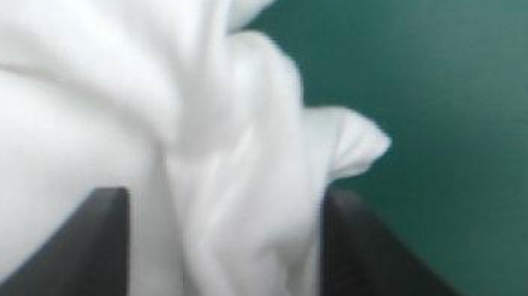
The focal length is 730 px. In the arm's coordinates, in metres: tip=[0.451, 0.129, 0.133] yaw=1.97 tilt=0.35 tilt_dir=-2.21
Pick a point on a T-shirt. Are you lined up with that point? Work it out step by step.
T-shirt: pixel (222, 203)
Going straight down, the gripper lands at: (221, 242)
Error right in the picture ≈ 0.000 m
Error up in the picture ≈ 0.008 m
Picture right, in the arm's axes = (cos(yaw), sin(yaw)) = (cos(1.97), sin(1.97)) = (-0.389, 0.921)
Picture up, in the arm's axes = (-sin(yaw), cos(yaw)) = (-0.921, -0.389)
Move = error right × picture right + error up × picture up = 0.000 × (-0.389, 0.921) + 0.008 × (-0.921, -0.389) = (-0.007, -0.003) m
Target = tip + move = (0.451, 0.129) + (-0.007, -0.003) = (0.444, 0.126) m
Length of the move = √((-0.007)² + (-0.003)²) = 0.008 m
Lined up (within 0.02 m)? 0.008 < 0.02, so yes
